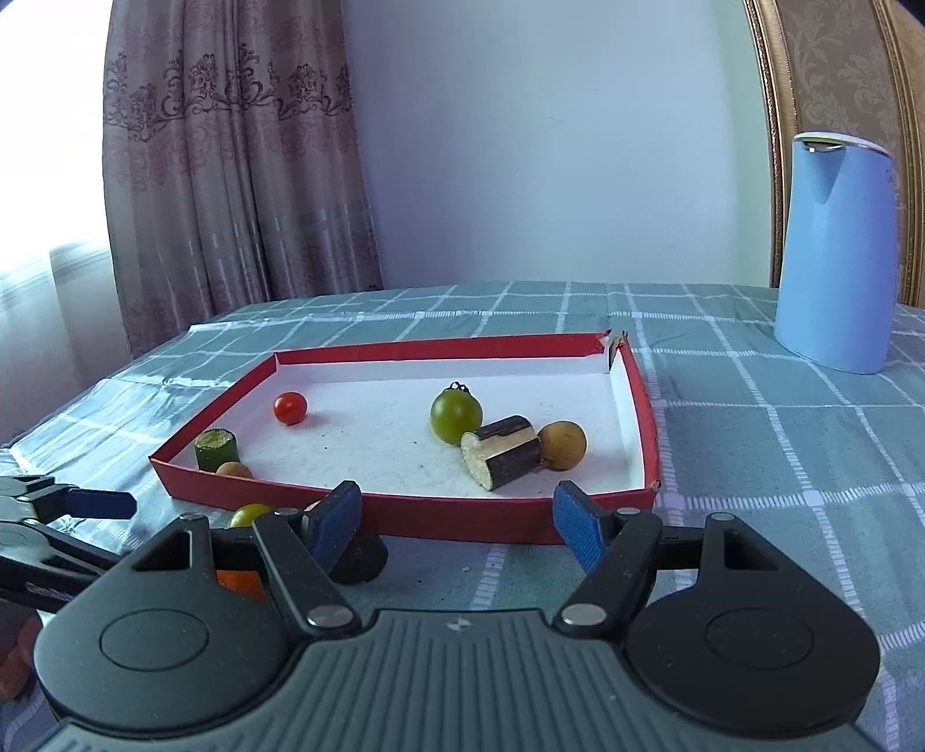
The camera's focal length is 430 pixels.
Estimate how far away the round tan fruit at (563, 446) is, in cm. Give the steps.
Actual size ≈ 2.8 cm
Endpoints: (560, 421), (567, 470)
Size in the image = √((567 - 560)² + (470 - 421)²) = 49 px
Distance = focal length · actual size / size in the image = 430 · 2.8 / 49 = 24.6 cm
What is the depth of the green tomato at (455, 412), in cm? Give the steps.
Actual size ≈ 3.4 cm
Endpoints: (434, 432), (474, 397)
Size in the image = √((474 - 434)² + (432 - 397)²) = 53 px
Distance = focal length · actual size / size in the image = 430 · 3.4 / 53 = 27.6 cm
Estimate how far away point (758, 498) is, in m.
0.191
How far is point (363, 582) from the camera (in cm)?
18.6
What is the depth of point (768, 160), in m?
0.702
